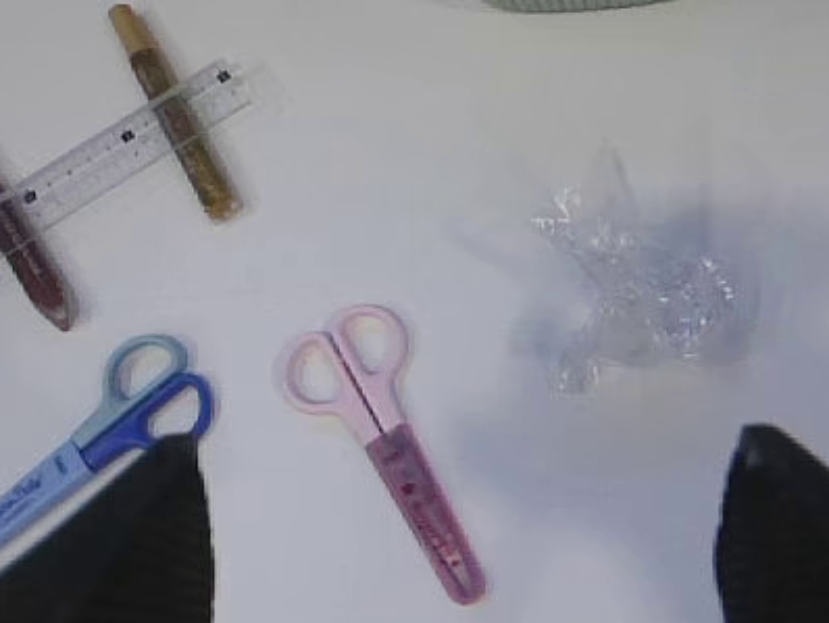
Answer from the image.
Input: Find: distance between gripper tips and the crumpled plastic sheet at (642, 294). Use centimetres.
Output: approximately 28.4 centimetres
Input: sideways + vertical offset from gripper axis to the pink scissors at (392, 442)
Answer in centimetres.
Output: left 2.2 centimetres, then down 15.7 centimetres
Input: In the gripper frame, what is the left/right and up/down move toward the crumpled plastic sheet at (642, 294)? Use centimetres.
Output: right 7.5 centimetres, then down 10.9 centimetres
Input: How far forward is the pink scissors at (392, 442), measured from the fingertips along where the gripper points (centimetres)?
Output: approximately 22.4 centimetres
